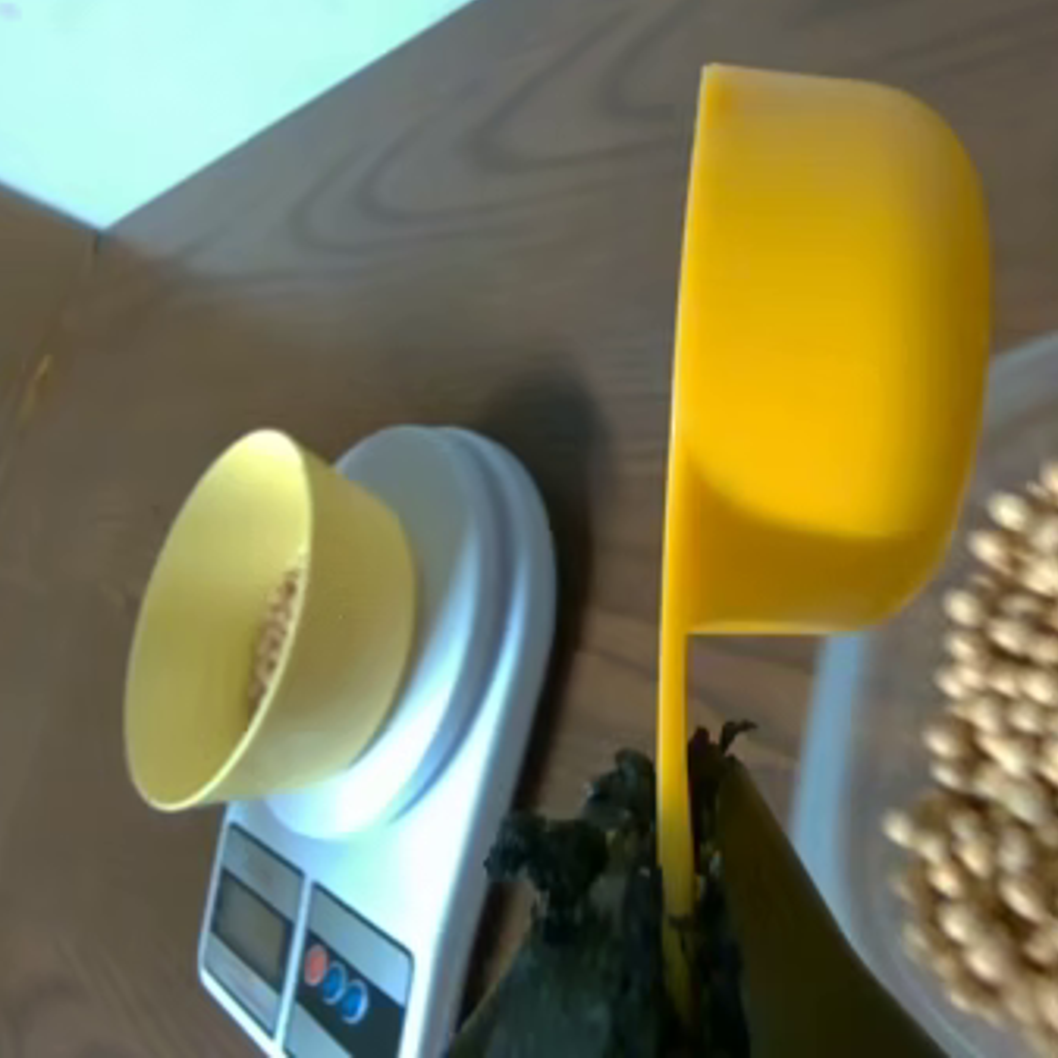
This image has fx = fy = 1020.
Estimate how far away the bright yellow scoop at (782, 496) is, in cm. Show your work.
Real span ≈ 2.8 cm
Edges: (669, 489), (954, 508)
Span in the image = sqrt((954 - 669)^2 + (508 - 489)^2) = 286 px
Depth = focal length * real span / span in the image = 1020 * 2.8 / 286 = 10.0 cm
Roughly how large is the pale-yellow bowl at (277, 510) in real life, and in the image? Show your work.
Real span ≈ 9.7 cm
Edges: (218, 800), (328, 470)
Span in the image = sqrt((328 - 218)^2 + (800 - 470)^2) = 348 px
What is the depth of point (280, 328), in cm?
58.4
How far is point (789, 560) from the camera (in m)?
0.10
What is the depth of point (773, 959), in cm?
6.0
